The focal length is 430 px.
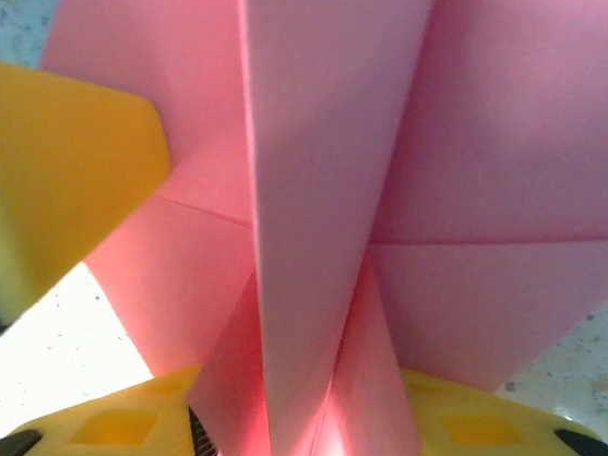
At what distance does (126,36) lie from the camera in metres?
0.075

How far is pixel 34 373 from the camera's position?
150 mm

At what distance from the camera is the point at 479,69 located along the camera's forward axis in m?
0.069

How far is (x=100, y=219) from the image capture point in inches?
2.56

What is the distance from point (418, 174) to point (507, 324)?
0.034 metres

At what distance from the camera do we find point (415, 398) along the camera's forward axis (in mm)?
73

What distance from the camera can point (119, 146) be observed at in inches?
2.68

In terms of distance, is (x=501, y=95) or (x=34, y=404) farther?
(x=34, y=404)

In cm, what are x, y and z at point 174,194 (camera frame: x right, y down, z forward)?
(-2.6, -0.7, 8.3)

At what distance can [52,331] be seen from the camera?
0.460 ft

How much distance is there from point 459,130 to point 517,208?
0.058 ft

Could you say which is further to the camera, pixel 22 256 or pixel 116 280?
pixel 116 280

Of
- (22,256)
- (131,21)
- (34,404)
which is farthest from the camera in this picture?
(34,404)

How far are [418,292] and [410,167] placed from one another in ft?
0.080

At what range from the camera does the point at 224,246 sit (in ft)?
0.280

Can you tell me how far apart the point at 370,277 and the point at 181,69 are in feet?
0.167

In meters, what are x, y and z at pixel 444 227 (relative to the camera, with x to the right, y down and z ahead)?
(0.026, 0.000, 0.079)

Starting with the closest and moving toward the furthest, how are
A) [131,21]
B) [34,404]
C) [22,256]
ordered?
1. [22,256]
2. [131,21]
3. [34,404]

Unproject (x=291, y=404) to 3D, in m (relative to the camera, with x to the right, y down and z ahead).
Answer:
(-0.002, 0.034, 0.081)

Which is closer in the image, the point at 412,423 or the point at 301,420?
the point at 412,423

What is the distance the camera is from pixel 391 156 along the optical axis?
7.6 centimetres

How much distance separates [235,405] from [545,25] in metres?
0.083
